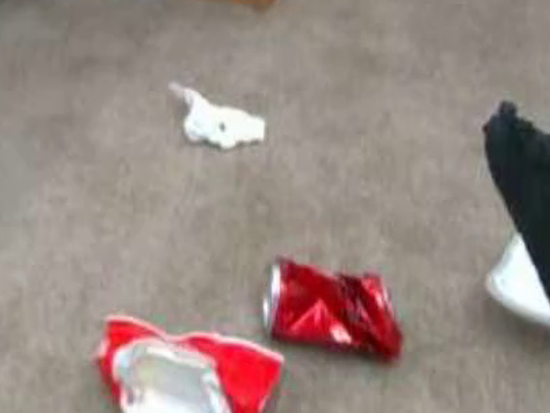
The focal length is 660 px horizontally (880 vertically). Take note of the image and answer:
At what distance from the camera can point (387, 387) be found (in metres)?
0.60

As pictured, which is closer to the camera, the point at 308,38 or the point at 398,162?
the point at 398,162

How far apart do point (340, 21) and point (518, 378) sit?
0.56 meters

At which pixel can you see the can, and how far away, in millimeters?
[334,310], 604 millimeters

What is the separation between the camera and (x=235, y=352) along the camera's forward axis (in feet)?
1.88

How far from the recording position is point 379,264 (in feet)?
2.29

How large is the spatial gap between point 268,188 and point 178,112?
0.17 meters

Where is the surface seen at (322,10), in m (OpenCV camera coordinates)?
(0.074, -0.240, 1.080)

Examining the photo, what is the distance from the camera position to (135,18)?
104.0 cm

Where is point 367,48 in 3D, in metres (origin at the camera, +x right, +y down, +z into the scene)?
(0.133, -0.178, 1.003)

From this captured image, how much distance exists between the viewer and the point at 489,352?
0.63 metres

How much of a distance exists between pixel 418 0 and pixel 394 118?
29.8cm

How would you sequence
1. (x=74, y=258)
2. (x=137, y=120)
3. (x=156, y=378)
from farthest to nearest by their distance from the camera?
(x=137, y=120) > (x=74, y=258) > (x=156, y=378)

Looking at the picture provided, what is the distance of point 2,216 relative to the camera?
709 millimetres

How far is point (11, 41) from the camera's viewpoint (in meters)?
0.98

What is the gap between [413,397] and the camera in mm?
593

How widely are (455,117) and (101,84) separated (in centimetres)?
47.4

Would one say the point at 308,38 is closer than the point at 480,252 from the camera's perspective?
No
